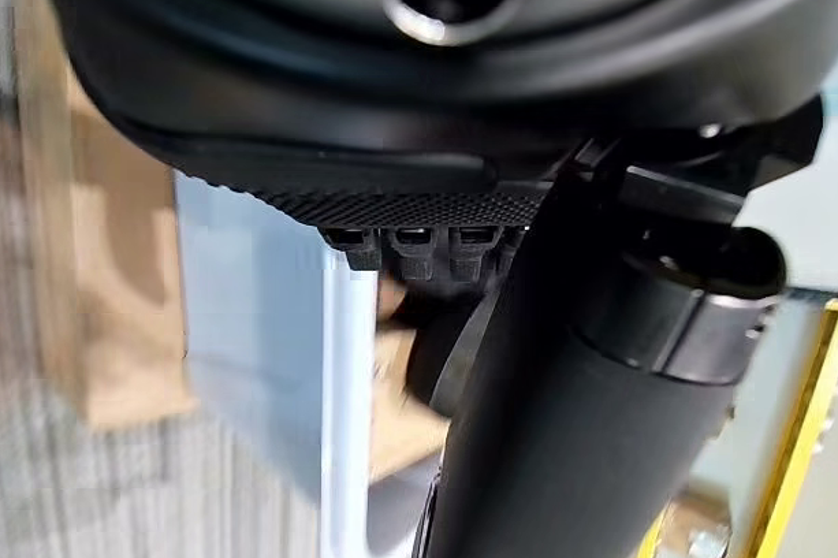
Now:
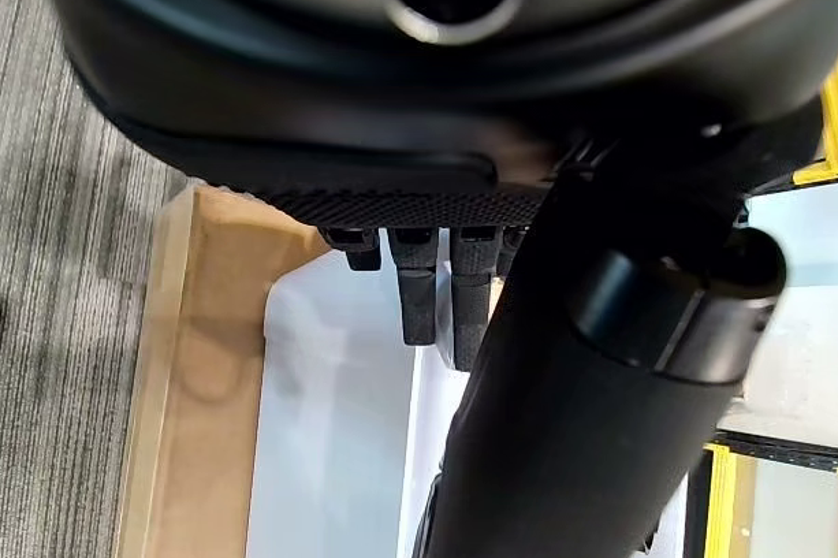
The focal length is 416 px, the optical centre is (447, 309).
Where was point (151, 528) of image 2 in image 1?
[78, 233]
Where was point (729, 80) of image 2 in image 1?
on the gripper
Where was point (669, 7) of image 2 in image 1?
on the gripper
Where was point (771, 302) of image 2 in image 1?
on the gripper
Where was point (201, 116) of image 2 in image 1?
on the gripper
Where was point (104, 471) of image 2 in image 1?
[6, 217]
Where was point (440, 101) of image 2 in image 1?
on the gripper
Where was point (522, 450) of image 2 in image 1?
on the gripper
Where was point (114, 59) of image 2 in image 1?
on the gripper
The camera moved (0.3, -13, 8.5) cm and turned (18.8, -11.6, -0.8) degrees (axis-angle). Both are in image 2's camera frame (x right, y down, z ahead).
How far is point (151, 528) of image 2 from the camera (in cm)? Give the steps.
Same point in image 1: (78, 233)
Lens distortion: small
Without the rotation = (78, 233) rotated by (-18.8, 11.6, 0.8) degrees = (209, 368)
Parallax in y = 368 - 528 = -160 px
Pixels from centre = 368 - 309 = 59 px
Depth = (focal length · move down - pixels from centre · move ahead) / parallax = (416 · (-13) - 59 · 8.5) / (-160) = (-5408 - 501.5) / (-160) = -5909.5 / (-160) = 36.9 cm
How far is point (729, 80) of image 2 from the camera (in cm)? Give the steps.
Same point in image 1: it moves with the camera, so can't triangulate
Depth ≈ 5.0 cm
